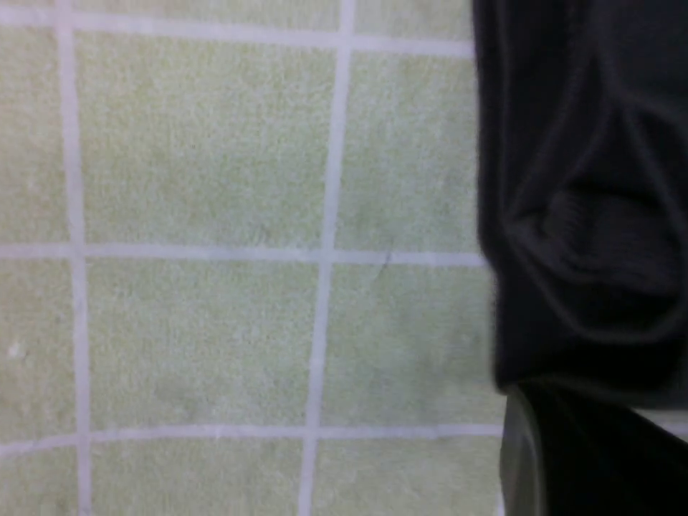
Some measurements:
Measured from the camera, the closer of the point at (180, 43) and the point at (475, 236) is the point at (180, 43).
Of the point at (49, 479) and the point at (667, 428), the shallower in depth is the point at (49, 479).
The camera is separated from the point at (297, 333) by 5.3 inches.
